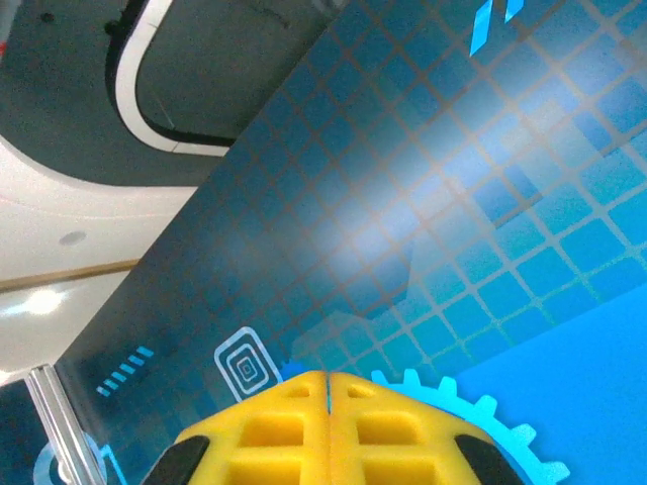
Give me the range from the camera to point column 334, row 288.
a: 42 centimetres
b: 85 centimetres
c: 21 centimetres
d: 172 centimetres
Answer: a
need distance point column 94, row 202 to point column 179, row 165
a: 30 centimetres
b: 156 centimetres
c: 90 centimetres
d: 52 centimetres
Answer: d
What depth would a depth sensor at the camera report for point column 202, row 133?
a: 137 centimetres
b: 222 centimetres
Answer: b
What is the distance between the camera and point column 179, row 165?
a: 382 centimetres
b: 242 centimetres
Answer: b
